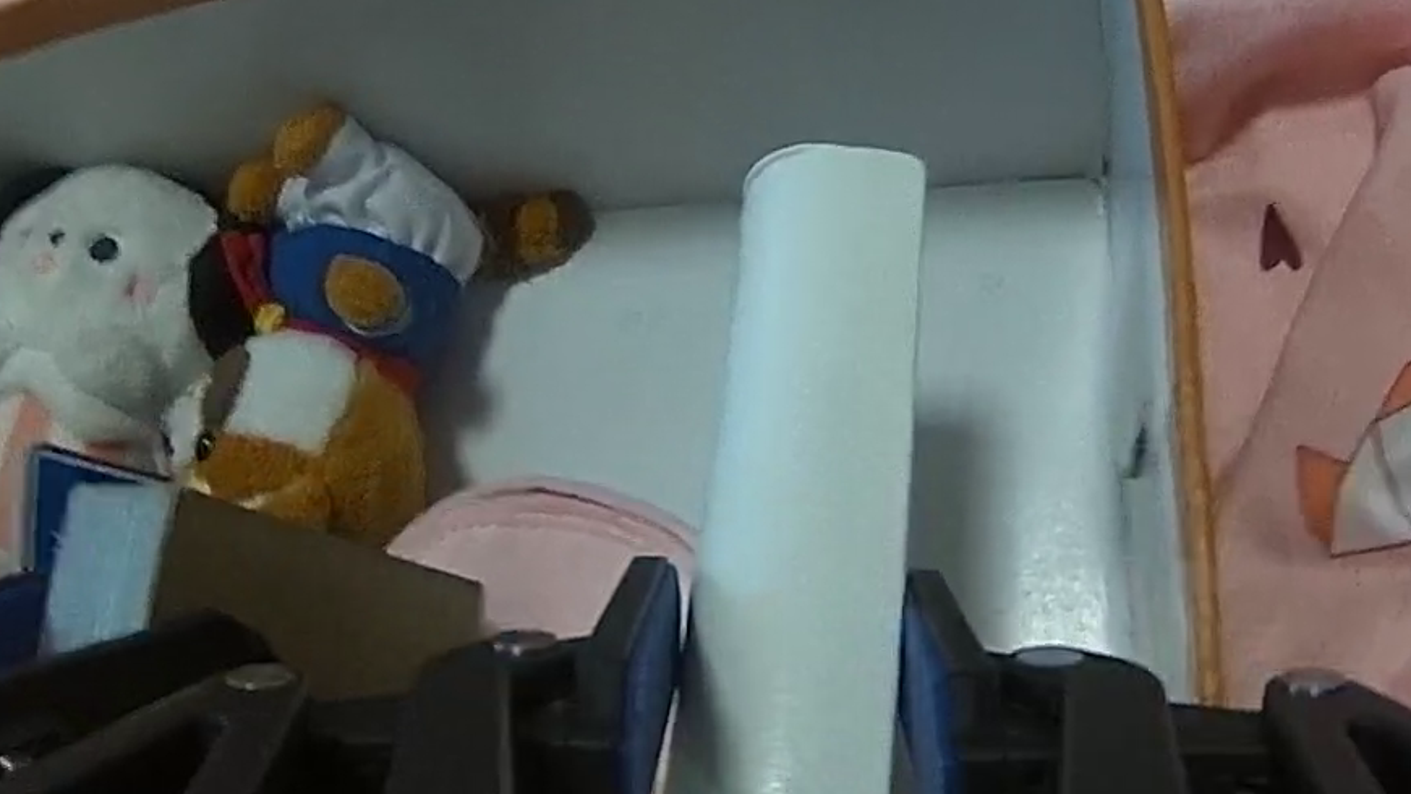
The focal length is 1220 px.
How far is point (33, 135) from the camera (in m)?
0.268
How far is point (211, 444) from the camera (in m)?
0.232
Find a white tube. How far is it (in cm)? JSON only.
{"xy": [780, 765], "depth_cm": 11.8}
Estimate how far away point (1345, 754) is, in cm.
7.6
